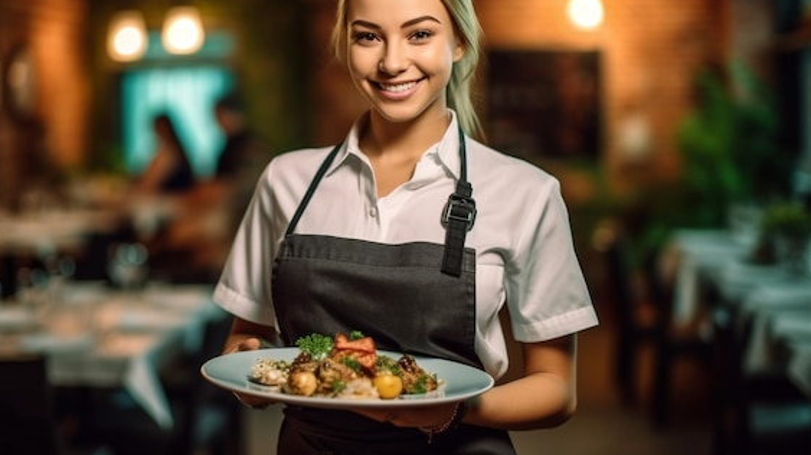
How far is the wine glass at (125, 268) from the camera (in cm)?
476.2
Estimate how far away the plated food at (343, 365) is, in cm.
146.8
